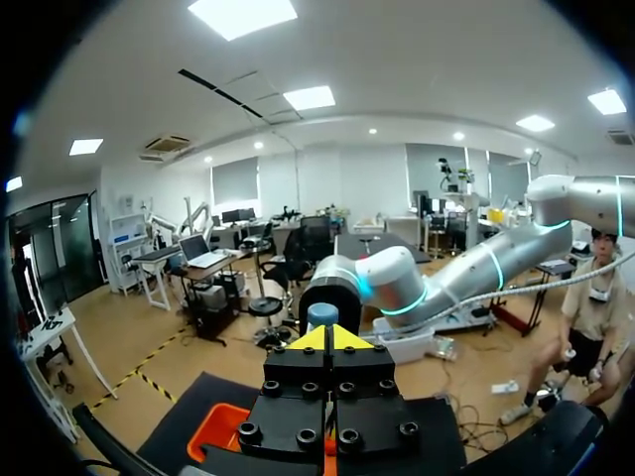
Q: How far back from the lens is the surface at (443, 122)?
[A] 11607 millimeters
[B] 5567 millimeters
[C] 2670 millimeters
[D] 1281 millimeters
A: C
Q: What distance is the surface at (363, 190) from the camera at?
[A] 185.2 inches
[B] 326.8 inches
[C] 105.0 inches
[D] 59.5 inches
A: A
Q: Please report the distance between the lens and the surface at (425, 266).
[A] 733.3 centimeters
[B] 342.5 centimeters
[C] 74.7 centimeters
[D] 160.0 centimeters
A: B
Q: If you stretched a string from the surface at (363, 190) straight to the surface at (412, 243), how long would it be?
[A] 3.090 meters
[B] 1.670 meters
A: B
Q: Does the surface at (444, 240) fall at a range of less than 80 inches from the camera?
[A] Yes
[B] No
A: B
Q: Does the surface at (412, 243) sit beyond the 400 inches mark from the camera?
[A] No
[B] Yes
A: A
